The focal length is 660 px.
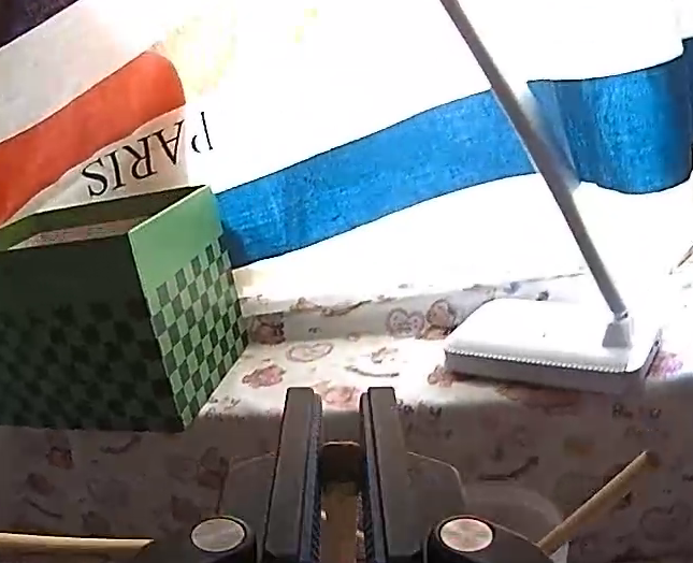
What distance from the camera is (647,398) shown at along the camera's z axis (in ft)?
1.17

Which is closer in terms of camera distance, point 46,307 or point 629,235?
point 629,235

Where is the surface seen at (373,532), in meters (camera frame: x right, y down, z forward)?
(0.004, 0.034, 0.085)

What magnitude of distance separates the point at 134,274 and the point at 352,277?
0.606 feet

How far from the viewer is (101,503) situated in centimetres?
46.9

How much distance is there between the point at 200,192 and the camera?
1.509 feet

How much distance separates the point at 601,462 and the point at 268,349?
0.855 ft

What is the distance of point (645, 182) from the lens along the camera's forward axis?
31.5 centimetres

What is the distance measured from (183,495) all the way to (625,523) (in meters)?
0.31

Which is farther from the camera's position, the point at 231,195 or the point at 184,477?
the point at 231,195

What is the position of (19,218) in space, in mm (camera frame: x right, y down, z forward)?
(-268, -48, 493)

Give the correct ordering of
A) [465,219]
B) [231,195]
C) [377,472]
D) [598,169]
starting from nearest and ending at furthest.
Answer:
[377,472] < [598,169] < [465,219] < [231,195]

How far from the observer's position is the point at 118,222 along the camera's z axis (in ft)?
1.66

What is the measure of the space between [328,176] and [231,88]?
0.11 m

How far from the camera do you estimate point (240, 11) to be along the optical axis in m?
0.47

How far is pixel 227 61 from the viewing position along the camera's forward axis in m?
0.48

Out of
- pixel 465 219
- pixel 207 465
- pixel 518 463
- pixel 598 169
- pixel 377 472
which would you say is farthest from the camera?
pixel 465 219

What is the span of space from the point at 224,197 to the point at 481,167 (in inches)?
8.06

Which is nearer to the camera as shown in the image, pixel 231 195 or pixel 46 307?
pixel 46 307

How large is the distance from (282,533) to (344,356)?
392mm

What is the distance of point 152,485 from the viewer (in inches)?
17.78

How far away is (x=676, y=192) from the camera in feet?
1.03

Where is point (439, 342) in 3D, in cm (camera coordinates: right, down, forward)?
(6.7, 4.4, 46.6)
